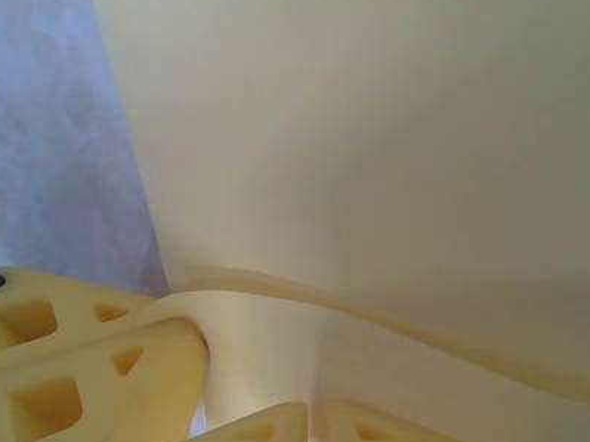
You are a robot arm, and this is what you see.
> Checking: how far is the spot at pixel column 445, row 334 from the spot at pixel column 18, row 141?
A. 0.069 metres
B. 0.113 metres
B
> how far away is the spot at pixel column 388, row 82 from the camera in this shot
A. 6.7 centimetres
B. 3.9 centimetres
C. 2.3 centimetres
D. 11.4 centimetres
A
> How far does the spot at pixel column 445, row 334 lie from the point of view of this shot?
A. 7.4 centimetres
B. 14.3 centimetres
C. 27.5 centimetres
A
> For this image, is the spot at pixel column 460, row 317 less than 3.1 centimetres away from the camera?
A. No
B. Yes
A
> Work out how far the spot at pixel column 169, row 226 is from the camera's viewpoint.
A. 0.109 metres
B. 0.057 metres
A
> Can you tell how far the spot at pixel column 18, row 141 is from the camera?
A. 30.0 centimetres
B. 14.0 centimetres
B
